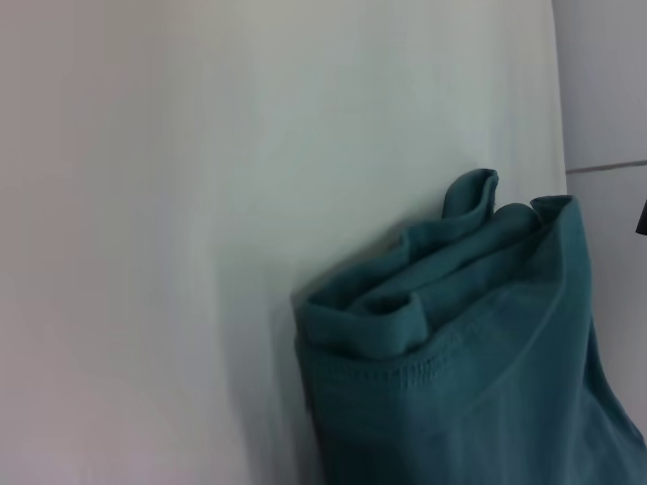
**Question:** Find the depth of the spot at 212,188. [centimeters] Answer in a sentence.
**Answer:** From the lens, the spot at 212,188 is about 15 cm away.

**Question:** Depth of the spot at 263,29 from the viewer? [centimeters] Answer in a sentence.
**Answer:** The distance between the lens and the spot at 263,29 is 18 cm.

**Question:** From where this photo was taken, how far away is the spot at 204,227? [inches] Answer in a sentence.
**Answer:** The distance between the lens and the spot at 204,227 is 6 in.

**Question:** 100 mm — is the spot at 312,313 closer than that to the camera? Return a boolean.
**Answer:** False

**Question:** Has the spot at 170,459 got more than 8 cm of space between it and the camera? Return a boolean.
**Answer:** True

